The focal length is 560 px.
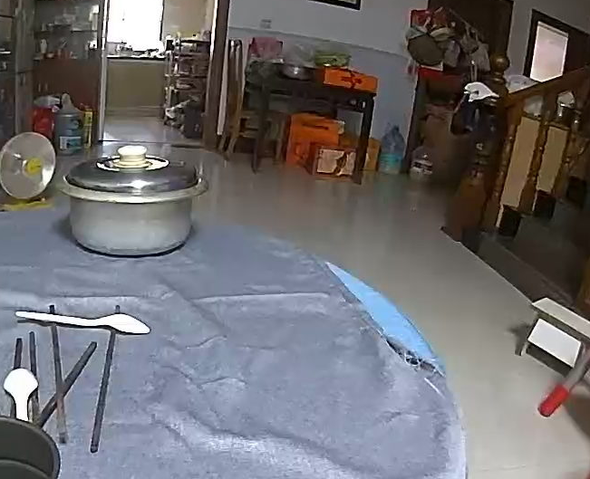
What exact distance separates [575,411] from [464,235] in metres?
1.79

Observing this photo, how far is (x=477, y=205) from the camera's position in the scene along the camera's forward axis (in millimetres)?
3418

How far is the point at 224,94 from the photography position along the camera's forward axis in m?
4.87

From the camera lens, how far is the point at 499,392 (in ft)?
5.80

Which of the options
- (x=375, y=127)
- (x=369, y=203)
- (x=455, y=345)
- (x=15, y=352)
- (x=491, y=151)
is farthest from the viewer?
(x=375, y=127)

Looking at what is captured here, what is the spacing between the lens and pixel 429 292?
8.211 feet

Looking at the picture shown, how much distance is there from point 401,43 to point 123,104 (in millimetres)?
2695

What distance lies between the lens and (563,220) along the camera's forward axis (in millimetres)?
3147

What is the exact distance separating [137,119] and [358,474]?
5.26 metres

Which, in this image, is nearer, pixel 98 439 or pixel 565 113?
pixel 98 439

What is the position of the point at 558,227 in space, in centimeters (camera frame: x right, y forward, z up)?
(157.7, 308.4, 14.6)

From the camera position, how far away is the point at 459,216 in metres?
3.55

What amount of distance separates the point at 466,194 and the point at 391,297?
144.9cm

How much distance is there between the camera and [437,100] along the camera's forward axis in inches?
205.31

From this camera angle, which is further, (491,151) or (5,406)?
(491,151)

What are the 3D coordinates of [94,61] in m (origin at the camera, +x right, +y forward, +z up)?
(-1.664, 4.542, 1.650)

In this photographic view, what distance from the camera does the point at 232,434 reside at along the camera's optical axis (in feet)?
1.42
